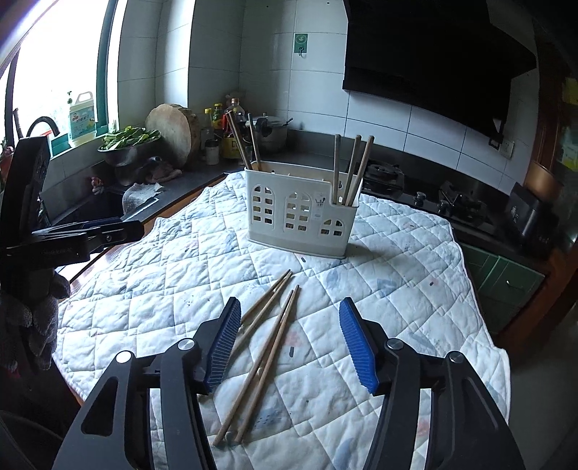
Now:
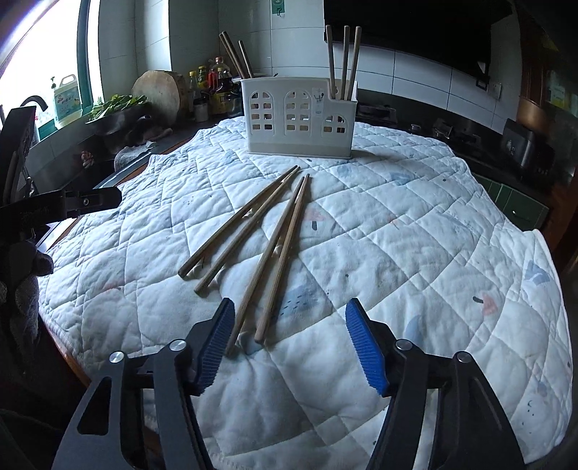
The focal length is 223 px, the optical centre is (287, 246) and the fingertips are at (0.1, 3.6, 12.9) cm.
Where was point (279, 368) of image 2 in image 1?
[250, 458]
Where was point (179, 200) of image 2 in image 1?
[180, 295]
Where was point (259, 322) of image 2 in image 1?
[240, 429]
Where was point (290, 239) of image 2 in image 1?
[269, 366]
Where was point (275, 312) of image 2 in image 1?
[251, 424]
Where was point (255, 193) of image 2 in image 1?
[248, 307]
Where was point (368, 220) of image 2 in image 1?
[339, 347]
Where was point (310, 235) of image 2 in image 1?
[286, 362]
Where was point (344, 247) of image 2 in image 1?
[311, 376]
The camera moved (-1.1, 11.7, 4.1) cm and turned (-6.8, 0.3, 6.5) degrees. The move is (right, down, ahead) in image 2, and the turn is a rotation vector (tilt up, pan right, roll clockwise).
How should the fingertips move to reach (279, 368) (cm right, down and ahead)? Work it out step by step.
In image 1: (250, 458)
Lens distortion: too large to triangulate
Estimated depth ≈ 12.2 cm
Right of the camera ≈ -0.5 cm
Down from the camera ≈ 7.5 cm
Offset = (right, down, depth) − fingertips = (-0.5, 7.5, 12.2) − (0.1, 3.6, 12.9) = (-0.6, 3.9, -0.7) cm
If I closed now, would that point be between the fingertips? no
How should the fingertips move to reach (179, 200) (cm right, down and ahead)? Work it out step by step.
In image 1: (180, 295)
Lens distortion: too large to triangulate
Estimated depth ≈ 27.1 cm
Right of the camera ≈ -14.6 cm
Down from the camera ≈ -6.1 cm
Offset = (right, down, depth) − fingertips = (-14.6, -6.1, 27.1) − (0.1, 3.6, 12.9) = (-14.7, -9.7, 14.2) cm
If I closed now, would that point be between the fingertips? no
